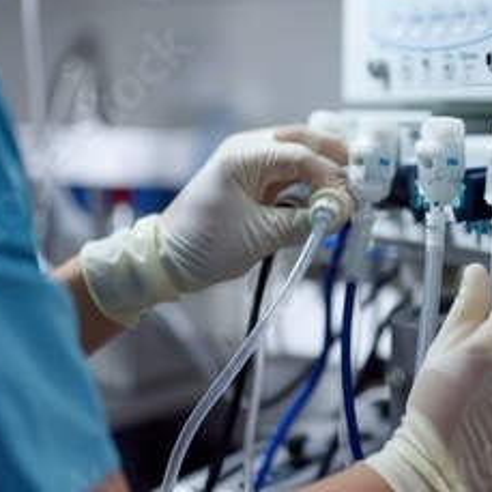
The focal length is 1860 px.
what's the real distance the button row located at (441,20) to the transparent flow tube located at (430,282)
0.21 meters

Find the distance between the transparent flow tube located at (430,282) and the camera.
1.23 meters

